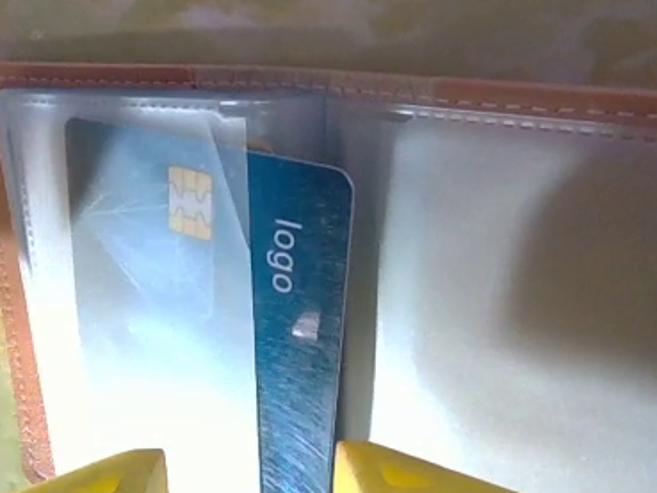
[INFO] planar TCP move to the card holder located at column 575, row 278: Right 39 mm / up 29 mm.
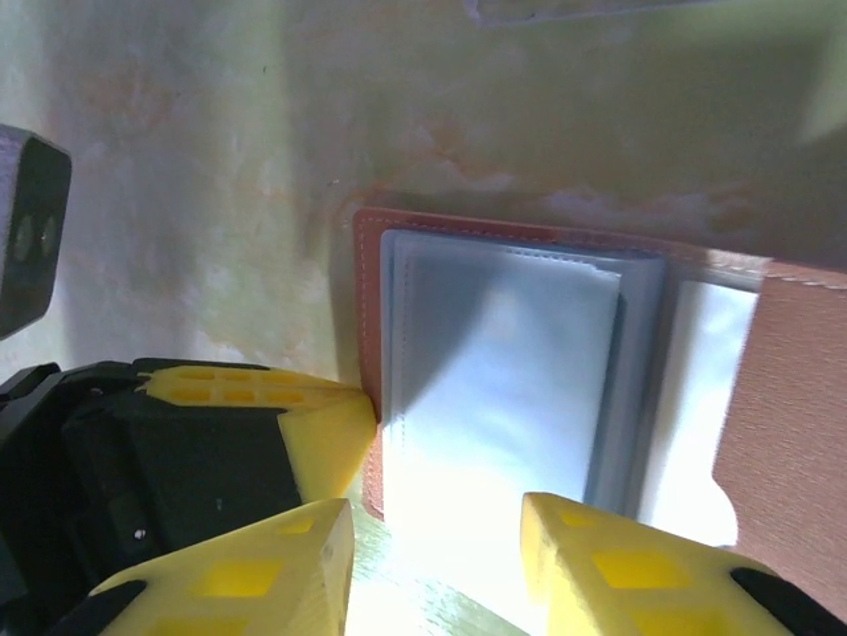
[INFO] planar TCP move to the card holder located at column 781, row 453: Right 69 mm / up 5 mm.
